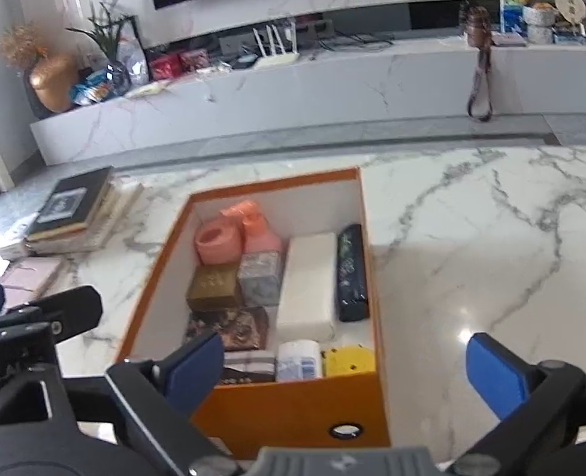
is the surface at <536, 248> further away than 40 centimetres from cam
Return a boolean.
True
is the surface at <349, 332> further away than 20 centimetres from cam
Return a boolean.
True
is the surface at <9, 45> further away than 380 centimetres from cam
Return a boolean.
False
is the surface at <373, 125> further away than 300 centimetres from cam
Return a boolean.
False
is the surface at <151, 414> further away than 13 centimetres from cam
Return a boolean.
False
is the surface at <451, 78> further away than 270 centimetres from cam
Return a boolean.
False
